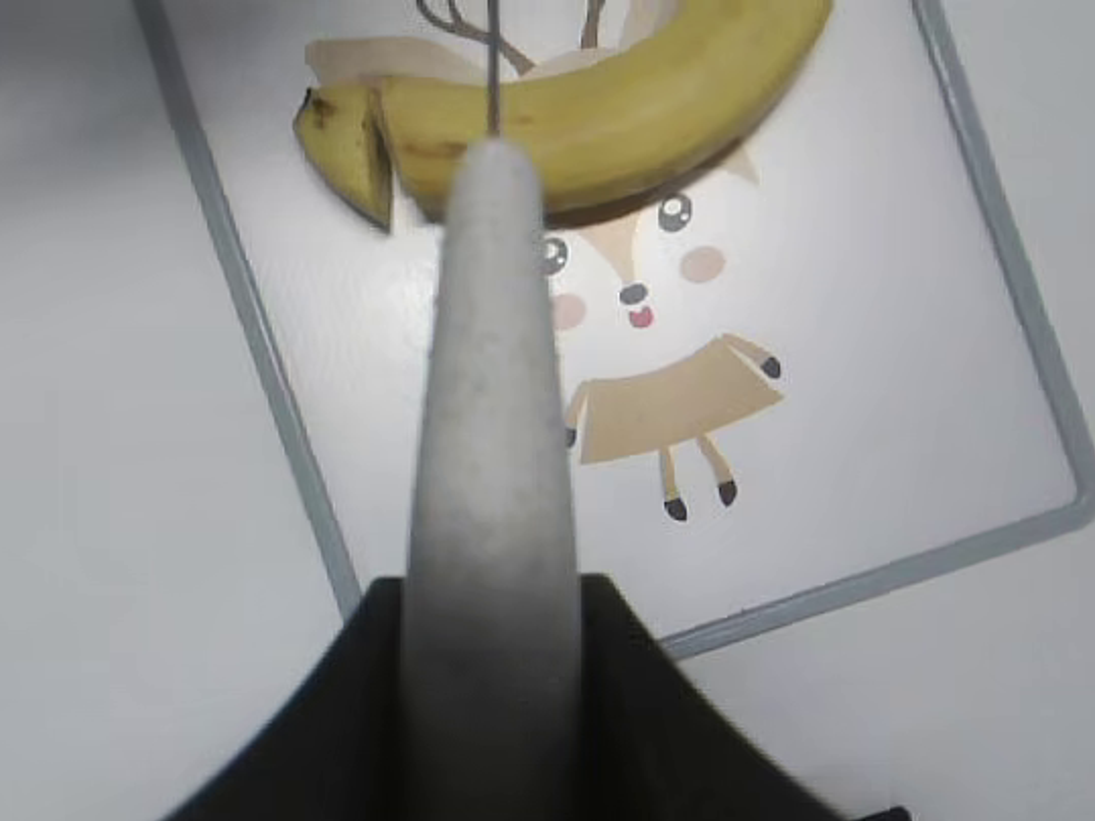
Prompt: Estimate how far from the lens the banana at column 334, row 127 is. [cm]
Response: The z-distance from the camera to the banana at column 334, row 127 is 28.2 centimeters.

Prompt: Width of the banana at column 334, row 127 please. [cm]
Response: To grasp the banana at column 334, row 127, the gripper must open about 2.1 centimeters.

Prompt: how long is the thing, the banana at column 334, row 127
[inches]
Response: At its longest, the banana at column 334, row 127 measures roughly 1.3 inches.

